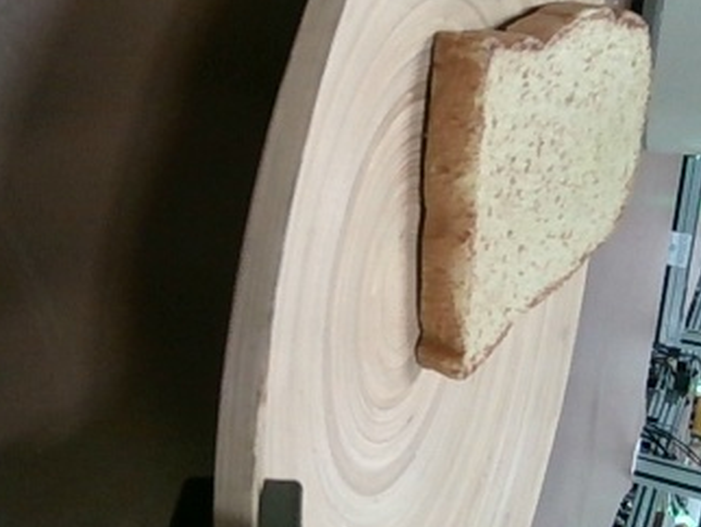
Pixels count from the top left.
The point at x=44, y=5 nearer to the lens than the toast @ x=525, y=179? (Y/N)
Y

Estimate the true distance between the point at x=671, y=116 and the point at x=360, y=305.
That's roughly 54.7 cm.

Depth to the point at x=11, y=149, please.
Roughly 14.0 cm from the viewpoint.

